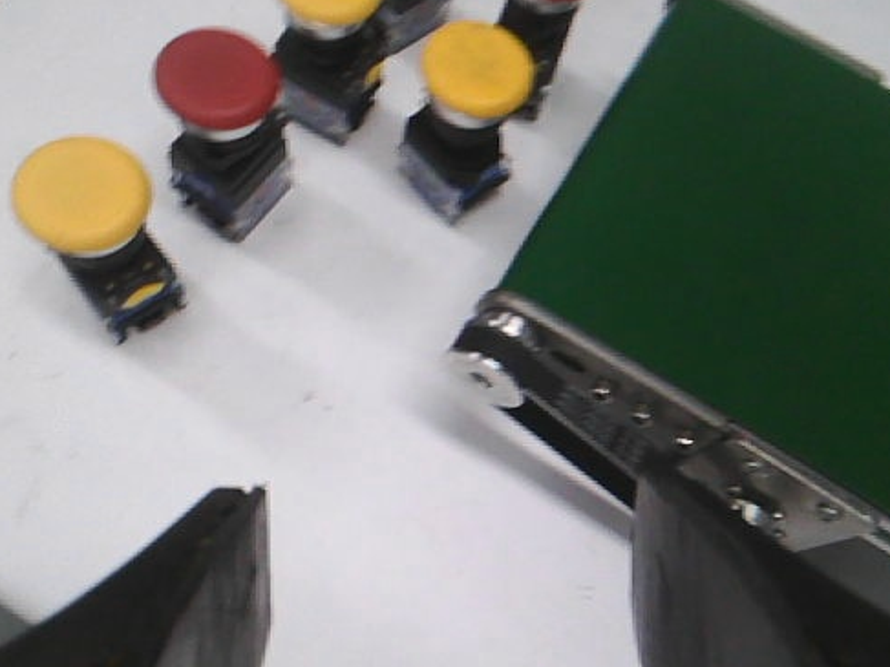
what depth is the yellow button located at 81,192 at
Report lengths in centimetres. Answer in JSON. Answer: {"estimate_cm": 25.8}
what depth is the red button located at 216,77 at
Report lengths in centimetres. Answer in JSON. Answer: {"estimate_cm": 28.1}
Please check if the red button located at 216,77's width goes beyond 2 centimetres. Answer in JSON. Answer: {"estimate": true}
